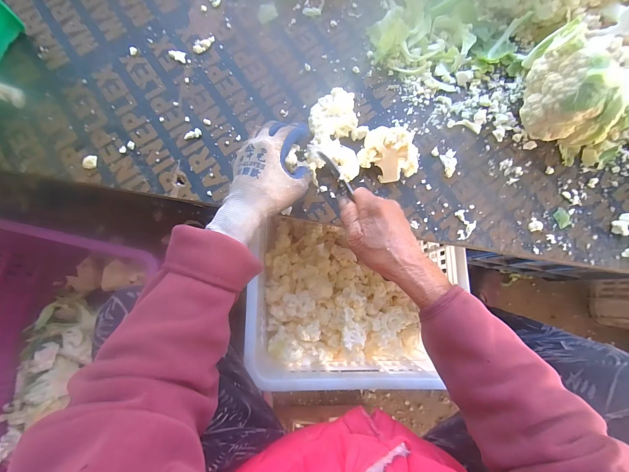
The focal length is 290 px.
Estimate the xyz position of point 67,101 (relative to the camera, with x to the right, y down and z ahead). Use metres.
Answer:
(-0.345, -0.188, 0.406)

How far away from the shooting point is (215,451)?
1.022 feet

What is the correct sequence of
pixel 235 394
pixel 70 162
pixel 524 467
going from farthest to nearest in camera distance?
pixel 70 162, pixel 235 394, pixel 524 467

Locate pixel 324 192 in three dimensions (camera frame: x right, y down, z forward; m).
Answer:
(0.014, -0.060, 0.404)

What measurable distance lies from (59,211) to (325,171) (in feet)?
2.280

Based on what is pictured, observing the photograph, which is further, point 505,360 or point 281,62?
point 281,62

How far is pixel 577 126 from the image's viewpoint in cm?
36.0

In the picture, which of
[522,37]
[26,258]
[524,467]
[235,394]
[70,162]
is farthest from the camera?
[26,258]

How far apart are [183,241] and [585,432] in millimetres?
362

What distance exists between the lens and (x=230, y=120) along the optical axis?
1.365ft

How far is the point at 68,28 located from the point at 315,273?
54.1 cm

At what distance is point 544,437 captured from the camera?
22.3 centimetres

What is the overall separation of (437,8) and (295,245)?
45.7 cm

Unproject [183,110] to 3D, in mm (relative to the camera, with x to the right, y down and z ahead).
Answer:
(-187, -179, 415)

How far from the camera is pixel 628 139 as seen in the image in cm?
41.6

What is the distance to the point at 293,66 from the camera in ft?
1.424

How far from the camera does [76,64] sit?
1.375ft

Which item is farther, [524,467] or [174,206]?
[174,206]

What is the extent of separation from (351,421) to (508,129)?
0.444m

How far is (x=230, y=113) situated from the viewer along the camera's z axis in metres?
0.418

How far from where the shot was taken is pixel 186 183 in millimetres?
400

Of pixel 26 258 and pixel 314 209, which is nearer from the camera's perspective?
pixel 314 209

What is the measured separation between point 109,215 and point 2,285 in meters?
0.236
